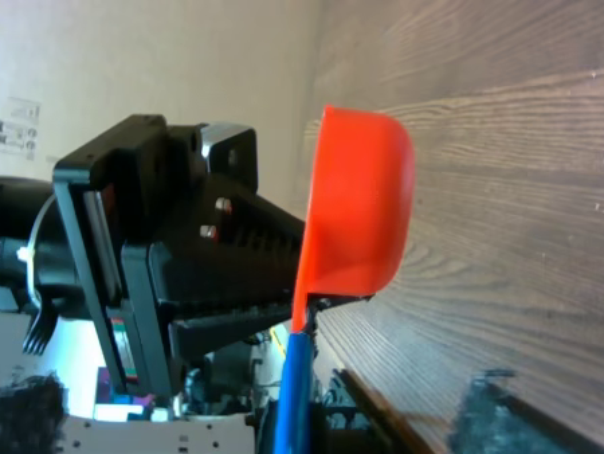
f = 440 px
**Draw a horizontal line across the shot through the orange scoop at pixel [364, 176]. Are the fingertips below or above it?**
below

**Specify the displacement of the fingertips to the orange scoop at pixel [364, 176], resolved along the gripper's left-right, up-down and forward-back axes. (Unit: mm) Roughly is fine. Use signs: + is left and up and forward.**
[-28, 36, 49]

